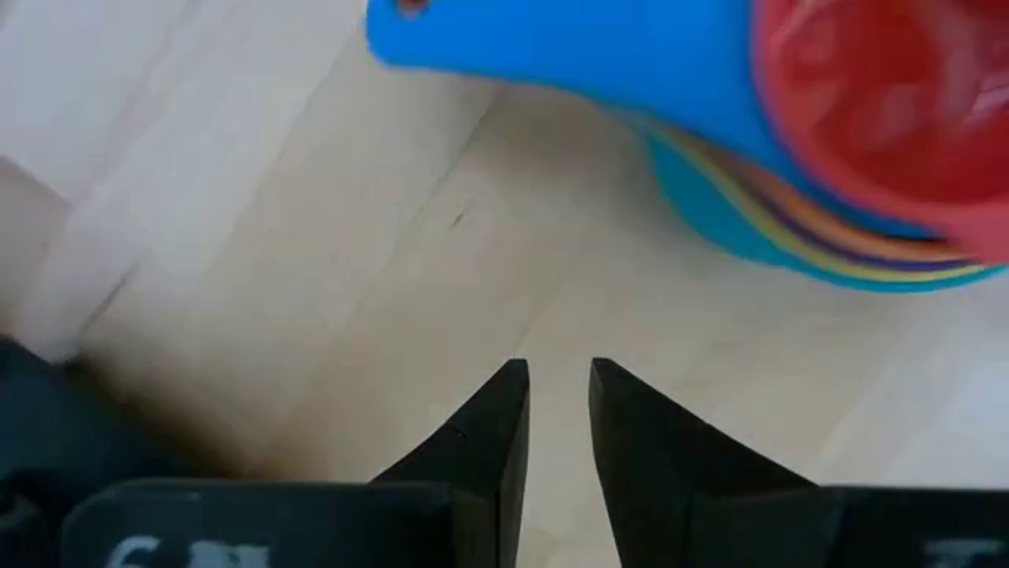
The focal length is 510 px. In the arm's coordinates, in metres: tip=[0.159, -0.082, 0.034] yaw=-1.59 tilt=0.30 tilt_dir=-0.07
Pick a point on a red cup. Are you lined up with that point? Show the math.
Red cup: at (891, 112)
Where the gripper would land: (539, 344)
Error right in the picture: about 0.058 m
Error up in the picture: about 0.051 m
Picture right, in the arm's axes = (cos(yaw), sin(yaw)) = (cos(-1.59), sin(-1.59)) = (-0.019, -1.000)
Picture up, in the arm's axes = (-sin(yaw), cos(yaw)) = (1.000, -0.019)
Move = error right * picture right + error up * picture up = 0.058 * (-0.019, -1.000) + 0.051 * (1.000, -0.019) = (0.050, -0.059) m
Goal = tip + move = (0.159, -0.082) + (0.050, -0.059) = (0.209, -0.141) m
Distance to move = sqrt(0.050^2 + (-0.059)^2) = 0.077 m
Lined up (within 0.02 m)? 0.077 >= 0.02, so no
